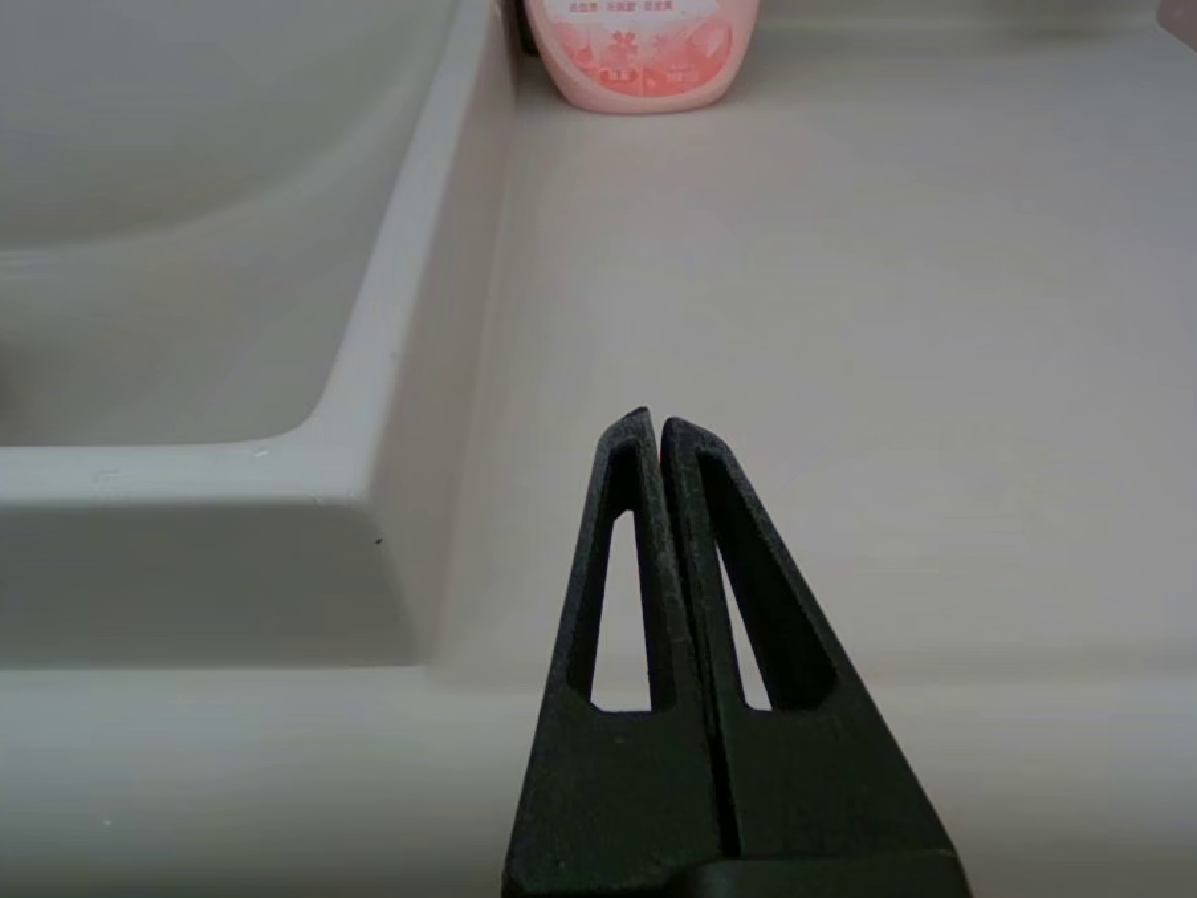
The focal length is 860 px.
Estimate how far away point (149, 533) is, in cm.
16.7
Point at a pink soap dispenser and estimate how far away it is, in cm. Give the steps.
Location: (643, 55)
Edge pixels: (541, 57), (742, 57)
Span in the image = 742 − 541 = 201 px
Real span ≈ 9.2 cm
Depth = focal length × real span ÷ span in the image = 860 × 9.2 ÷ 201 = 39.4 cm
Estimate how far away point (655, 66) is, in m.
0.386
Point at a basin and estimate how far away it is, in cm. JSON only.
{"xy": [183, 183], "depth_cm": 41.7}
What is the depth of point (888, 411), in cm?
26.1
